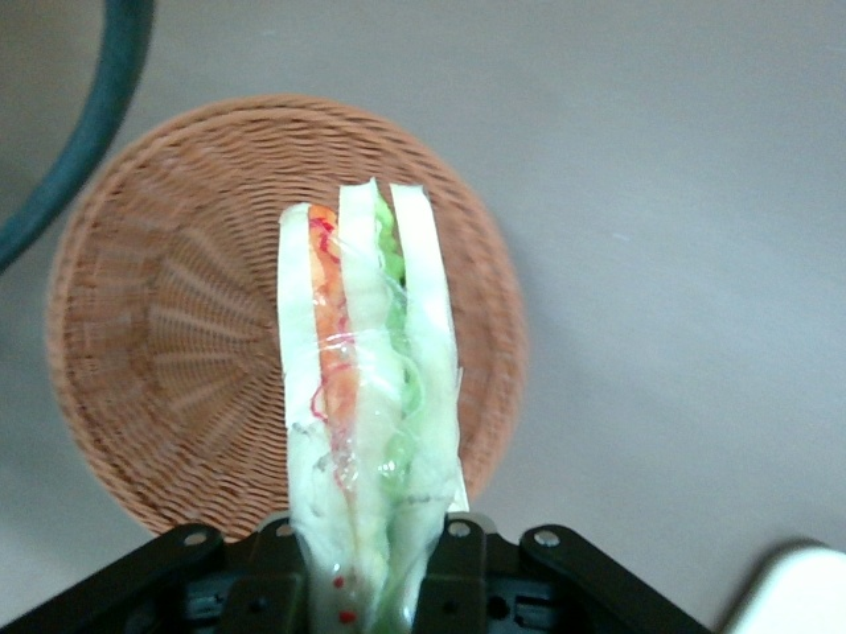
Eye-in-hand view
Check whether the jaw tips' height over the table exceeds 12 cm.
yes
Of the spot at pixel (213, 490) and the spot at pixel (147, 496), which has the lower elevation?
the spot at pixel (213, 490)
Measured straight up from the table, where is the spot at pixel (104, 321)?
~3.4 cm
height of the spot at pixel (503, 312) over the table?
~5.7 cm
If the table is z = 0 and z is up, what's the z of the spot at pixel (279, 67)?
~0.0 cm
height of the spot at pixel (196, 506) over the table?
~3.8 cm
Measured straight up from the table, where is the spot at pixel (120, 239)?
~3.7 cm
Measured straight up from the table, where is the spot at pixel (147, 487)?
~4.5 cm
